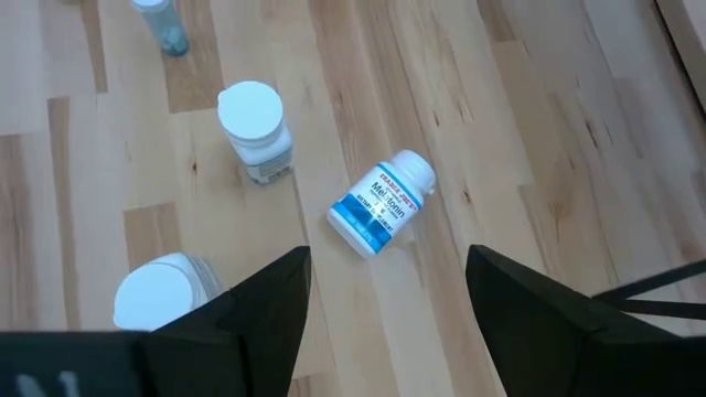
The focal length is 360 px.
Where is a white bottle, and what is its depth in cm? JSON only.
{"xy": [373, 211], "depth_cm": 26.4}
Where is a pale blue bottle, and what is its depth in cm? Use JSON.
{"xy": [168, 28], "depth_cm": 27.5}
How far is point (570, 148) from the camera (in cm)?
34.9
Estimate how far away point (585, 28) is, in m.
0.38
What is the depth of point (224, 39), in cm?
31.7
